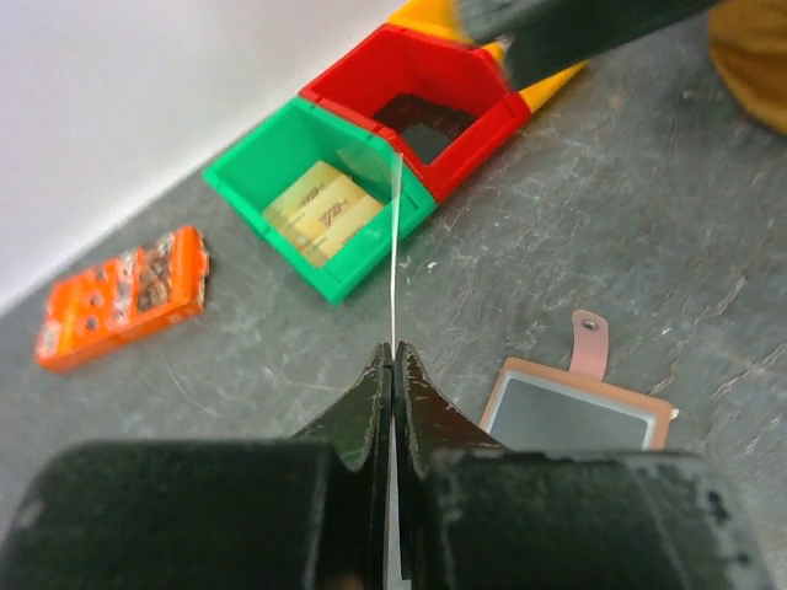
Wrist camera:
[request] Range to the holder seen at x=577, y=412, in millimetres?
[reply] Approximately 297 millimetres.
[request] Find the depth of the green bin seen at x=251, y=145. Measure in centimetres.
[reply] Approximately 44.8 centimetres.
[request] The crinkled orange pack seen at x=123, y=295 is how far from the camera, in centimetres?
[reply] Approximately 47.4 centimetres.
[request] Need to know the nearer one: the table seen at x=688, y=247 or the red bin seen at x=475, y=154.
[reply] The table.
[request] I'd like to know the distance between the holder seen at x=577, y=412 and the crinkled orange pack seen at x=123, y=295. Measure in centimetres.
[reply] Approximately 42.9 centimetres.
